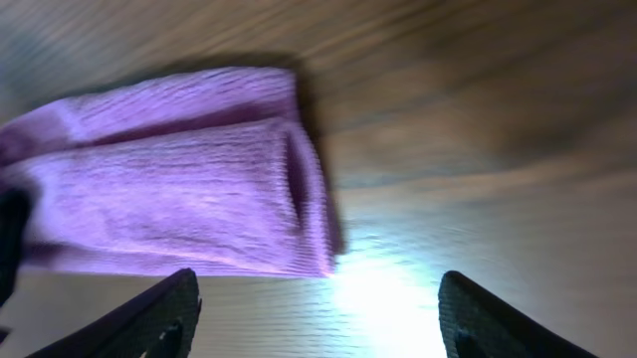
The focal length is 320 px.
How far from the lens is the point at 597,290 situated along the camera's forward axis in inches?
4.95

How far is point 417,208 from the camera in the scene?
146 mm

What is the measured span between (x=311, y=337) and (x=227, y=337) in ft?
0.210

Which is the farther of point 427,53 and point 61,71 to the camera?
point 61,71

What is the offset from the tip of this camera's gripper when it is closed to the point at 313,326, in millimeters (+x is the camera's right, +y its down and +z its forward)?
(-1, 51, 89)

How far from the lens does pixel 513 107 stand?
124 millimetres

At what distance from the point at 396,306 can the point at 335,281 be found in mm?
33

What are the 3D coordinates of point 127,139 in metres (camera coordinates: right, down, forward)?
(-0.111, -0.022, 0.190)

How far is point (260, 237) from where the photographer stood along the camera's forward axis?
156 millimetres

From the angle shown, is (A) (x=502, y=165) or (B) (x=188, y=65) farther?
(B) (x=188, y=65)

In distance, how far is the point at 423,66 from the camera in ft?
0.436

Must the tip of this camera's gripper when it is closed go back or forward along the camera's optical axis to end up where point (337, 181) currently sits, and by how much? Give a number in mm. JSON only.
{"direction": "forward", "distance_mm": 64}

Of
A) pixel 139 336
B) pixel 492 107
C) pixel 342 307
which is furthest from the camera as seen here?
pixel 342 307

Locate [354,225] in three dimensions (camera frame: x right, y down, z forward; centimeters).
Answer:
(2.0, 2.4, 16.0)

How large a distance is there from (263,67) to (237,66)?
0.016m

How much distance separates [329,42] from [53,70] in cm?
20.8

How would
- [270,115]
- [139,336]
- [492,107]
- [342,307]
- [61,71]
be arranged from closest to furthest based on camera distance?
[139,336] → [492,107] → [270,115] → [342,307] → [61,71]

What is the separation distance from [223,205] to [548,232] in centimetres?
14.0

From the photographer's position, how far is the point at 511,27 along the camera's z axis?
118 millimetres

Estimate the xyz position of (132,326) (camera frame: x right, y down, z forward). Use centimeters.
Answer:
(-3.6, 2.9, 6.2)

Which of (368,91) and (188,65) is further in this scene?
(188,65)

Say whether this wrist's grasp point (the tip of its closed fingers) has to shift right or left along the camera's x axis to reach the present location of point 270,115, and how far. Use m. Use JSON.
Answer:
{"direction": "left", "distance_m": 0.021}

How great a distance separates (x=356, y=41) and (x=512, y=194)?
0.300 feet

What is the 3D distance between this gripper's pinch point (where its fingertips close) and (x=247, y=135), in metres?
0.073

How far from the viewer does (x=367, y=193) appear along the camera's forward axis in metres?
0.154

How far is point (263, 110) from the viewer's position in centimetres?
15.2

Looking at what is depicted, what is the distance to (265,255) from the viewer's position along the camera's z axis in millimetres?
162
